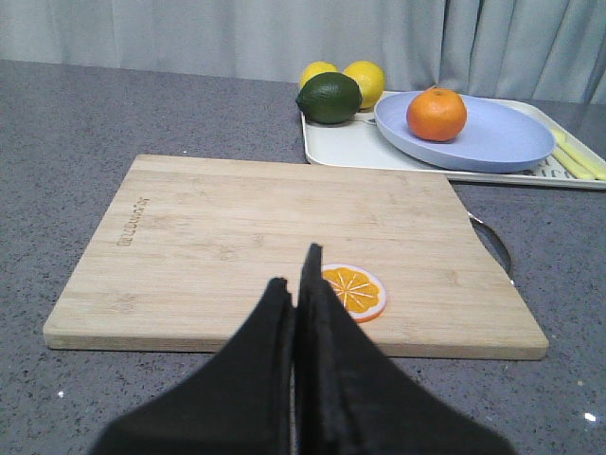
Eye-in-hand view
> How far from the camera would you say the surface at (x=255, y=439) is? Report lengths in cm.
5.4
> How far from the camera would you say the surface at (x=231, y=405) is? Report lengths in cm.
6.2
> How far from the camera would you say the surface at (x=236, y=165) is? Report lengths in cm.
48.6
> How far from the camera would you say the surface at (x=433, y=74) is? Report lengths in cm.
78.7
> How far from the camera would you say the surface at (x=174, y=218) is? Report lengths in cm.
39.7
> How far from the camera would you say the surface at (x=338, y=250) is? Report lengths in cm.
38.1
